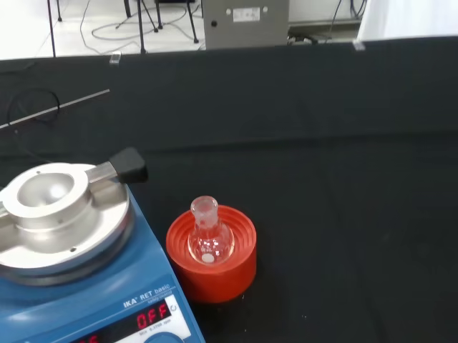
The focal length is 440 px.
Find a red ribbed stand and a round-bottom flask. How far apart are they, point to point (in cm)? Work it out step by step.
Red ribbed stand: pixel (218, 283), depth ≈ 43.0 cm
Round-bottom flask: pixel (209, 235), depth ≈ 43.7 cm
Offset in the image plane ≈ 4.7 cm
Depth offset = 43.7 - 43.0 = 0.7 cm
Total distance = √(offset in the image plane² + depth offset²) = √(4.7² + 0.7²) = 4.8 cm
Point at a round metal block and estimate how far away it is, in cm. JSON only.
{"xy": [57, 214], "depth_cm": 39.3}
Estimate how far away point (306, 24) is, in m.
2.541
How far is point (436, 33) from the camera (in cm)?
145.0
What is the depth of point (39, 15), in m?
2.823
